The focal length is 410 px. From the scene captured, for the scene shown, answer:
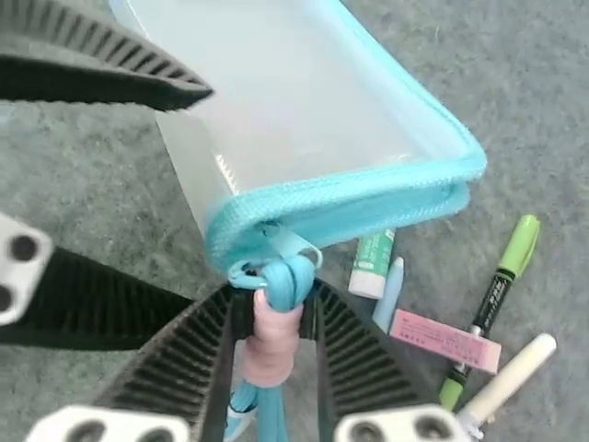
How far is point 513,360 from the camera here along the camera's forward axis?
0.251 m

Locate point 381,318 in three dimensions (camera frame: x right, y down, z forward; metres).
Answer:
(0.044, 0.054, 0.233)

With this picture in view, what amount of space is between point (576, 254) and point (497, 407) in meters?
0.117

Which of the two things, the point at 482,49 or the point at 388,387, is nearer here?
the point at 388,387

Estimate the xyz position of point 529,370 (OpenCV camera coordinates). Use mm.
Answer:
(134, 88, 246)

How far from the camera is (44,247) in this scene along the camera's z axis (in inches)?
3.82

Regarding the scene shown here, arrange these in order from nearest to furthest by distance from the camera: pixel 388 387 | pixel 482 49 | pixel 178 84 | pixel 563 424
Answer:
pixel 388 387, pixel 178 84, pixel 563 424, pixel 482 49

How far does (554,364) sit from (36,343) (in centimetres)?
27.7

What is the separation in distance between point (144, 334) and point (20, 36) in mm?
86

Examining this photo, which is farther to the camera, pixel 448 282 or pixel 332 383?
pixel 448 282

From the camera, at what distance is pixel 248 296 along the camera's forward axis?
0.124m

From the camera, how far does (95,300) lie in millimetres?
108

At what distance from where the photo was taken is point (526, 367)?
0.807 ft

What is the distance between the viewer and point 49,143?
23.1 centimetres

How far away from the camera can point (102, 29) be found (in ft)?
0.422

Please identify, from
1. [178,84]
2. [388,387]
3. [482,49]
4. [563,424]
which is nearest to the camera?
[388,387]

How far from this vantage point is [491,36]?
30.3cm

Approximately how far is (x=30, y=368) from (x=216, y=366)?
0.556 ft

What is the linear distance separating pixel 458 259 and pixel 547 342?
0.234ft

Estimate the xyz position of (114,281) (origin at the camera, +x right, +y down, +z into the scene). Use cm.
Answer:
(-5.1, 1.6, 11.4)

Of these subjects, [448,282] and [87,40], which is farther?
[448,282]

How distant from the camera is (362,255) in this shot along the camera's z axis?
9.22 inches

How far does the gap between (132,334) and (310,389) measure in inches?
5.53
